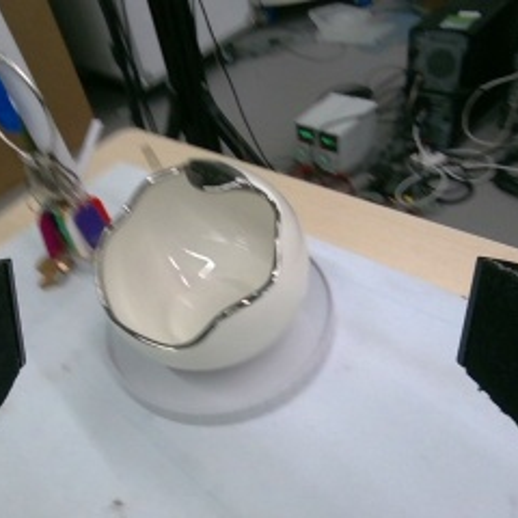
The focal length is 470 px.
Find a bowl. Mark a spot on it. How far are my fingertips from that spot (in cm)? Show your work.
Where the fingertips would meet: pixel (227, 285), depth ~ 11.2 cm
Bowl: pixel (201, 260), depth ~ 34.6 cm
Ahead = object depth - fingertip depth = 34.6 - 11.2 = 23.4 cm
Right of the fingertips ~ 0.0 cm
Down from the fingertips ~ -0.5 cm
Distance = sqrt(ahead**2 + right**2 + down**2) = sqrt(23.4**2 + 0.0**2 + (-0.5)**2) = 23.4 cm
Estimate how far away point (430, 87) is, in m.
1.351
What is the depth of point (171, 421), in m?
0.305
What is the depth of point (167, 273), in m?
0.342
